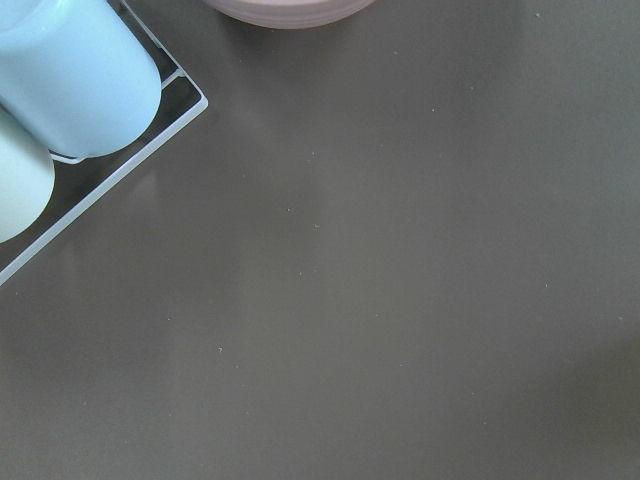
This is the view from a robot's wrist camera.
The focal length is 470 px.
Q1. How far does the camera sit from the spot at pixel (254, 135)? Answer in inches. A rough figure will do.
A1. 13

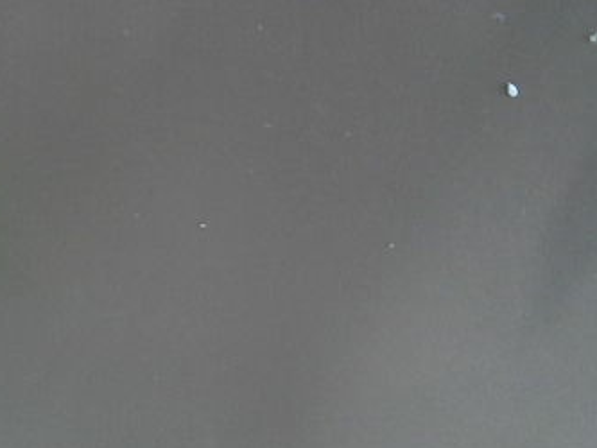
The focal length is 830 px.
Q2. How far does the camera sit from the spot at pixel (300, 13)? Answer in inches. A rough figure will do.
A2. 9

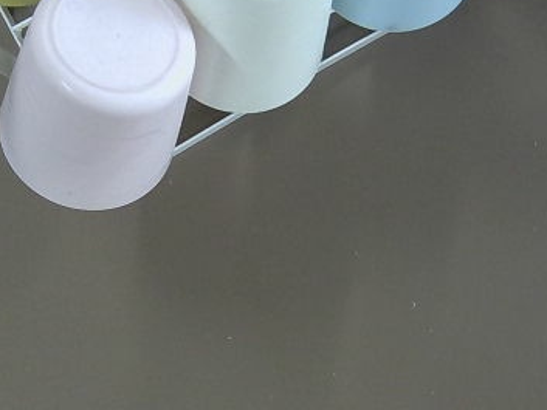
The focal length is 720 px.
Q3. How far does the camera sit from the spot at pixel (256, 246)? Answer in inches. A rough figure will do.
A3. 16

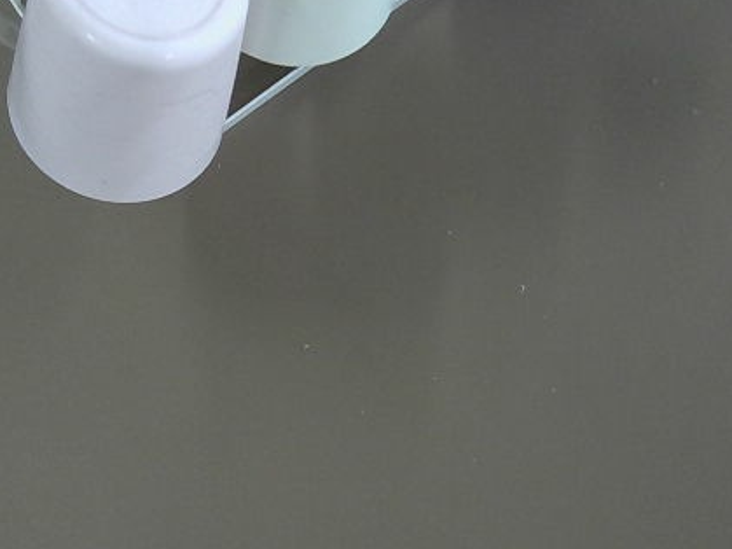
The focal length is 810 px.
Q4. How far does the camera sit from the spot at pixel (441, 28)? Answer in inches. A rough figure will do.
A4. 15

